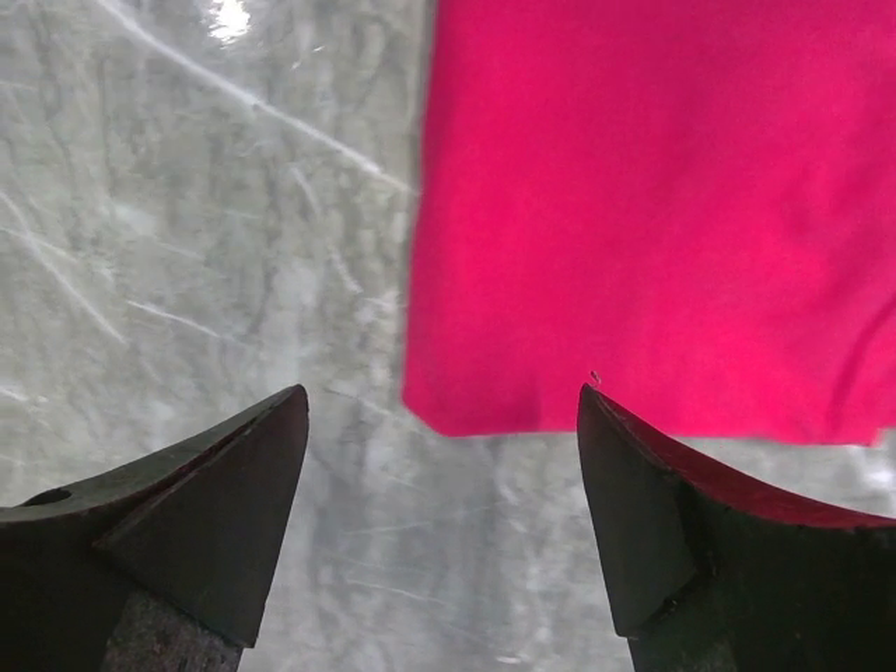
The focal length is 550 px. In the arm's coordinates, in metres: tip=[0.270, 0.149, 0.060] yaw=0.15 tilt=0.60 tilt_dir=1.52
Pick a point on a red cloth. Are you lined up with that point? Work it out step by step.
Red cloth: at (658, 209)
Where the gripper would land if lowered straight down: (426, 345)
Offset right in the image ≈ 0.078 m
Offset up in the image ≈ 0.047 m
Image right, in the arm's axes = (cos(yaw), sin(yaw)) = (cos(0.15), sin(0.15)) = (0.989, 0.149)
Image up, in the arm's axes = (-sin(yaw), cos(yaw)) = (-0.149, 0.989)
Move = offset right × image right + offset up × image up = 0.078 × (0.989, 0.149) + 0.047 × (-0.149, 0.989) = (0.070, 0.058) m
New position = tip + move = (0.270, 0.149) + (0.070, 0.058) = (0.340, 0.207) m
Length of the move = √(0.070² + 0.058²) = 0.091 m
Lined up (within 0.02 m)? 0.091 ≥ 0.02, so no
